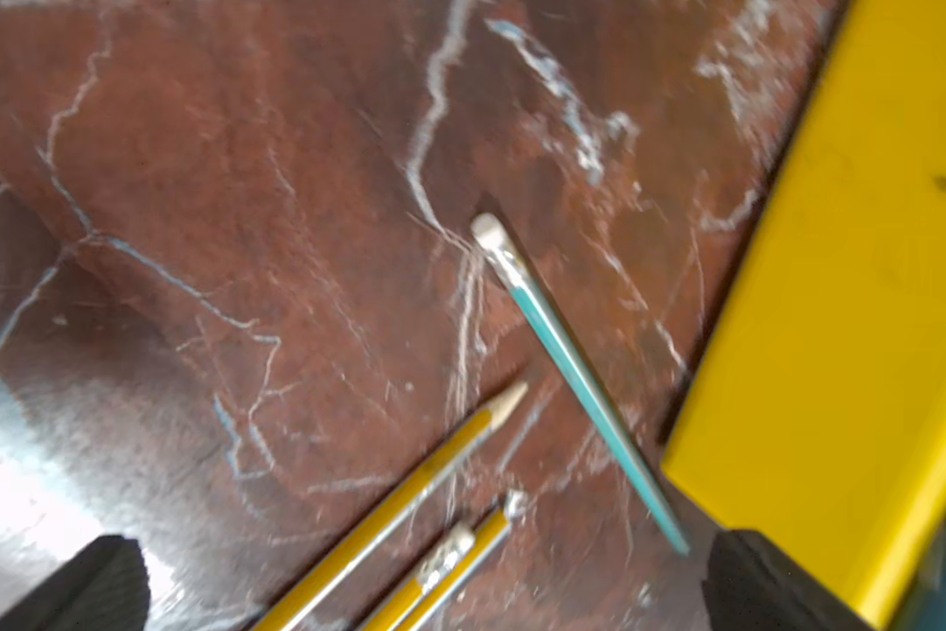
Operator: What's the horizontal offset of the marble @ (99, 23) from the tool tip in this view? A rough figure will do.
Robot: Roughly 2 inches left.
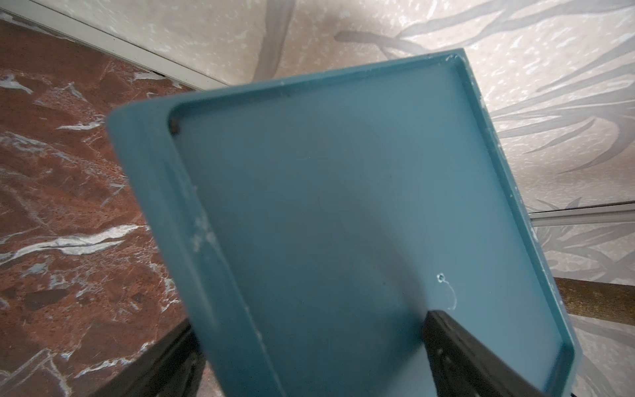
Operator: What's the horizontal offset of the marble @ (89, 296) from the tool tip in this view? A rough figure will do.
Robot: Roughly 8 inches left.
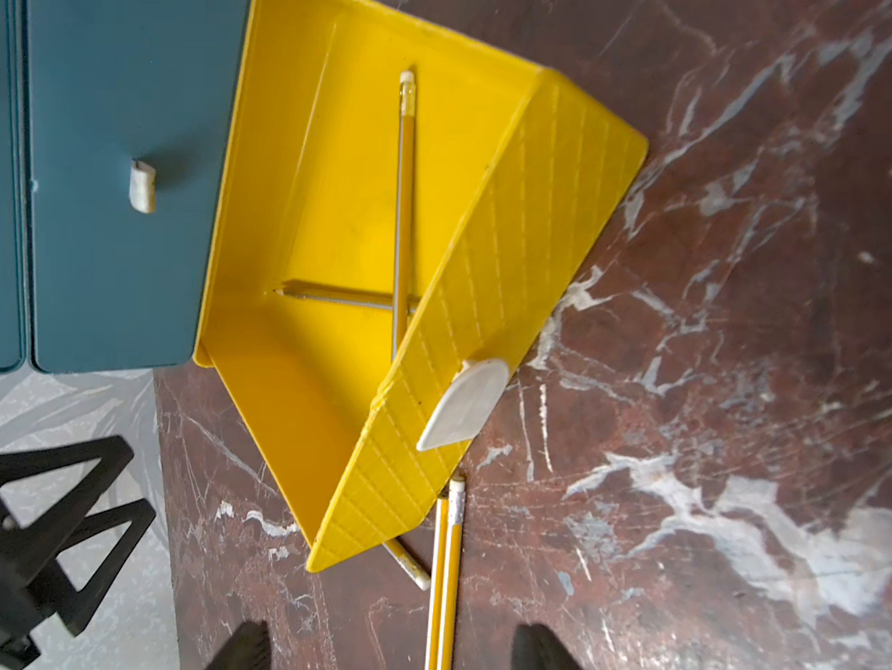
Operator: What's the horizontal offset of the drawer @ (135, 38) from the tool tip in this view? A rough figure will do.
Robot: Roughly 4 inches left.
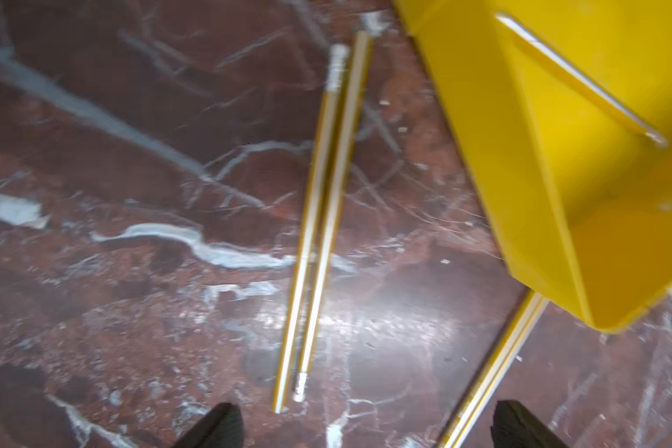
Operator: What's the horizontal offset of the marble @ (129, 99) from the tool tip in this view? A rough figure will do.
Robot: Roughly 4 inches left.
